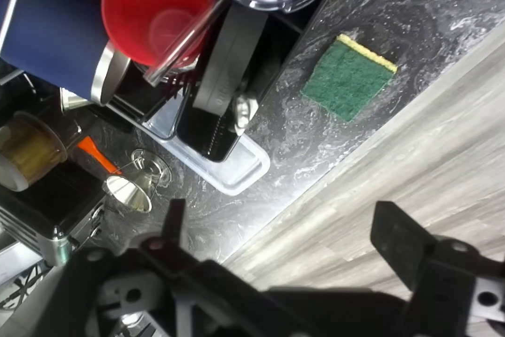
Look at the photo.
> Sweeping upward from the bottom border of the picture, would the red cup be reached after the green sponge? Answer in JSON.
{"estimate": "yes"}
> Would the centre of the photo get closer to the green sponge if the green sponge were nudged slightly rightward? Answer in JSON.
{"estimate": "no"}
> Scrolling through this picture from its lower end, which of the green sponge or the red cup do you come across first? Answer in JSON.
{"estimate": "the green sponge"}
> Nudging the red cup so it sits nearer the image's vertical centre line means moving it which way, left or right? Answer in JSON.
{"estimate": "right"}
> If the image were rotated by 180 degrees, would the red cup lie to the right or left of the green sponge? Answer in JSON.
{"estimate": "right"}
